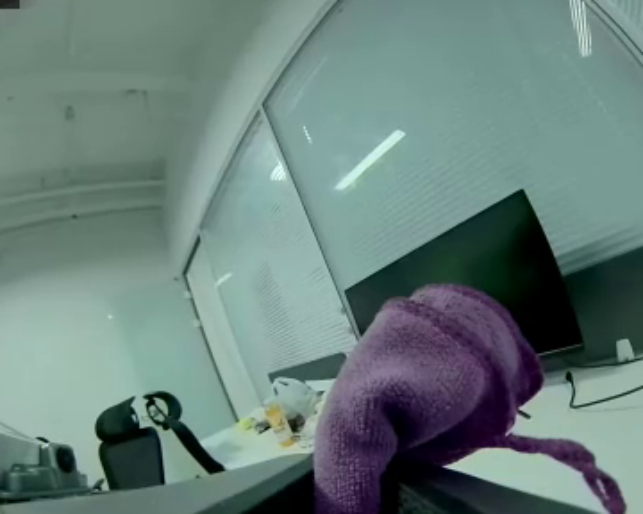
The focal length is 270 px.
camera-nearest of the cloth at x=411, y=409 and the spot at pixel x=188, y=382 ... cloth at x=411, y=409
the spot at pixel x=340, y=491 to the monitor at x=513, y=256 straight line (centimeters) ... 59.5
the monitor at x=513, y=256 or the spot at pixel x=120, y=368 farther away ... spot at pixel x=120, y=368
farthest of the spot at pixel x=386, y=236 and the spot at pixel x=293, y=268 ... spot at pixel x=293, y=268
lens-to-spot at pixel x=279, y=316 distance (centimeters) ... 152.7
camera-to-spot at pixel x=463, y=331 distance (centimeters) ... 7.2
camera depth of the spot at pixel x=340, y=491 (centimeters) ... 5.6
